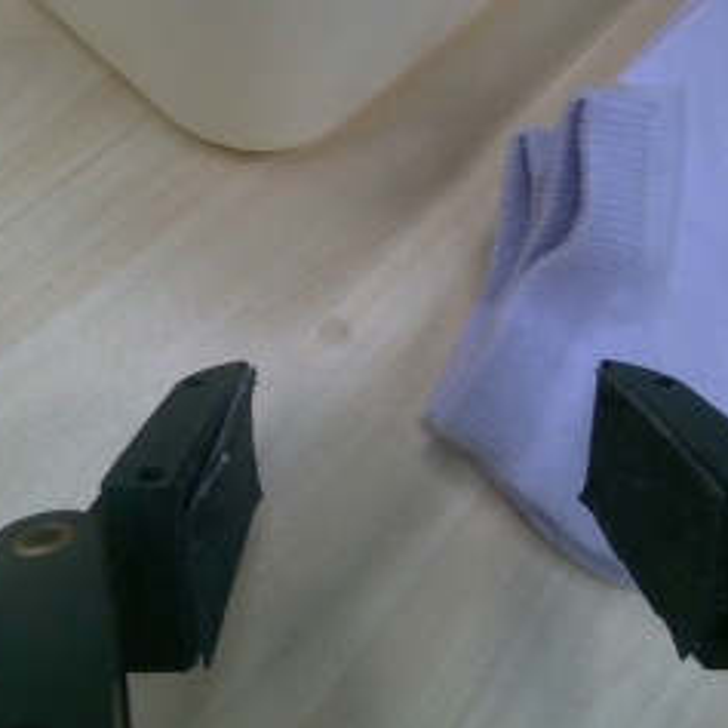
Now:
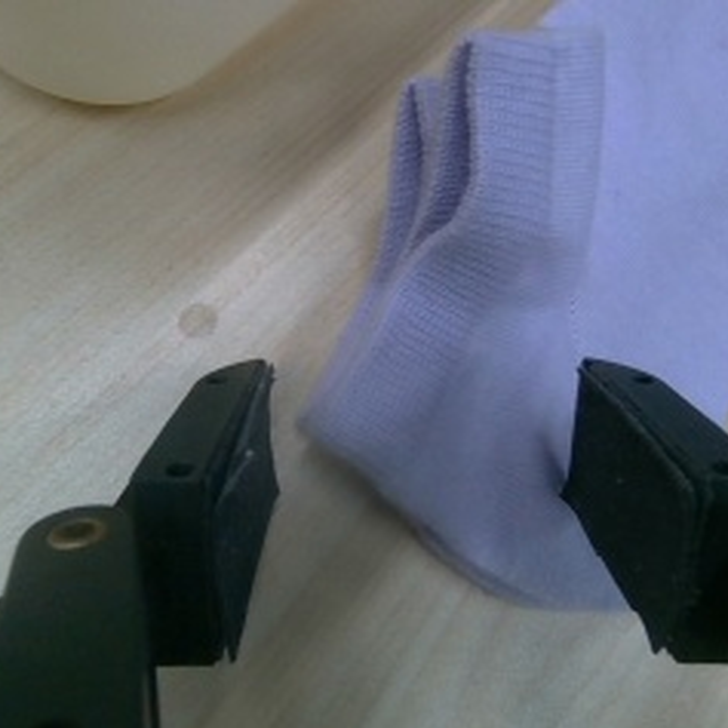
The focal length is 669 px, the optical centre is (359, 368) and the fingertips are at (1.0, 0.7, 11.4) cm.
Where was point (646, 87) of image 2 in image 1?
[713, 135]
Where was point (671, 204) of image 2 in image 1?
out of view
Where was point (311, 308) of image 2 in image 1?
[428, 322]
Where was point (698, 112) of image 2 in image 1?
out of view
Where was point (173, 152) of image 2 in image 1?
[309, 190]
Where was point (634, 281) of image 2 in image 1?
[708, 302]
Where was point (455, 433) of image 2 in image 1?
[561, 428]
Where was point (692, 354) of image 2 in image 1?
out of view
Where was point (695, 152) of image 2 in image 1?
out of view
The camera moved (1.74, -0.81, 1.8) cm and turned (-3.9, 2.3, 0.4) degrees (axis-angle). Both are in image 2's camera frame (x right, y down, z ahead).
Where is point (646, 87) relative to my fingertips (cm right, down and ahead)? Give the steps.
Same point in image 1: (713, 135)
Lens distortion: small
Corrected for the turn = (713, 135) rotated by (3.9, -2.3, -0.4) degrees = (686, 86)
Parallax in x = 686 - 646 = 40 px
Pixels from centre = 686 - 359 = 327 px
Depth = (focal length · move right - pixels from centre · move ahead) / parallax = (669 · 1.74 - 327 · 1.8) / 40 = (1164.06 - 588.6) / 40 = 575.46 / 40 = 14.4 cm
Right of the camera = (x - centre x) · depth / focal length = (646 - 359) · 14.4 / 669 = 6.2 cm
Down from the camera = (y - centre y) · depth / focal length = (87 - 368) · 14.4 / 669 = -6.0 cm
Offset = (right, down, depth) - fingertips = (6.2, -6.0, 14.4) - (1.0, 0.7, 11.4) = (5.2, -6.7, 3.0) cm
Between the fingers? no
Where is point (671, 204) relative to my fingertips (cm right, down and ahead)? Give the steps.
Same point in image 1: out of view, so can't triangulate
Depth ≈ 14.1 cm
Right of the camera = (x - centre x) · depth / focal length = (671 - 359) · 14.1 / 669 = 6.6 cm
Down from the camera = (y - centre y) · depth / focal length = (204 - 368) · 14.1 / 669 = -3.5 cm
Offset = (right, down, depth) - fingertips = (6.6, -3.5, 14.1) - (1.0, 0.7, 11.4) = (5.6, -4.2, 2.7) cm
Between the fingers? no
